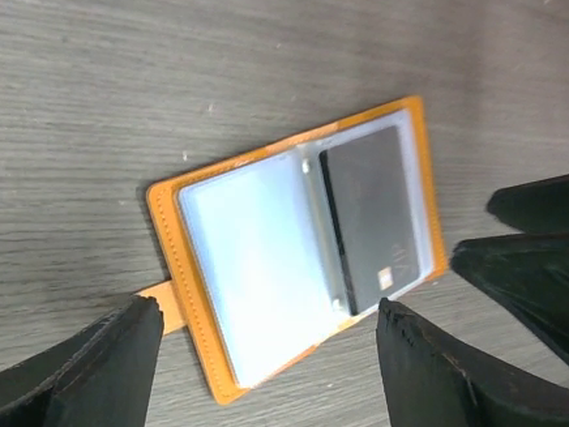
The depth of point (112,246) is 20 cm.
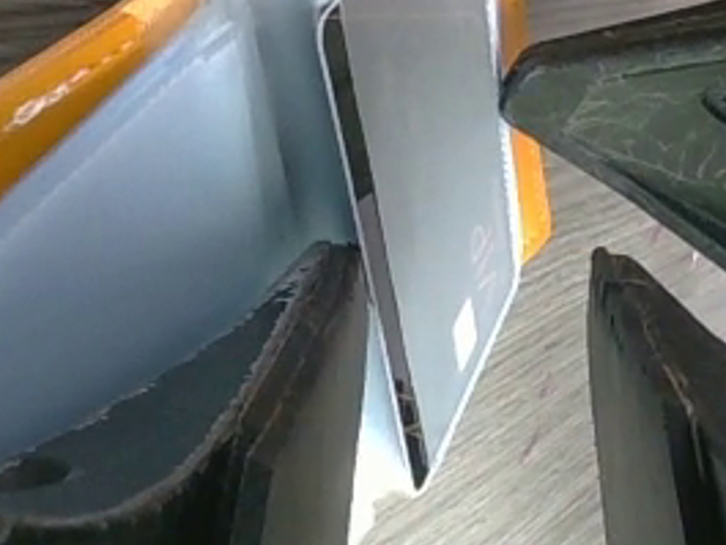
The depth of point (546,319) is 26 cm.
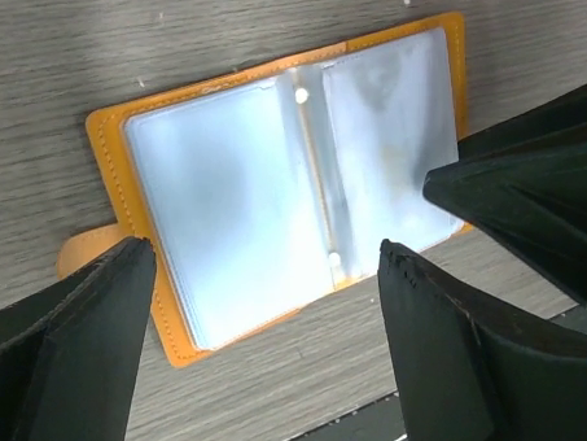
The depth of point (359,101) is 20 cm.
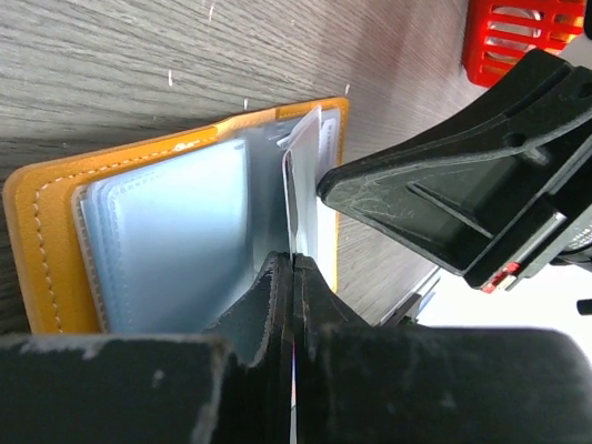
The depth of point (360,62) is 21 cm.
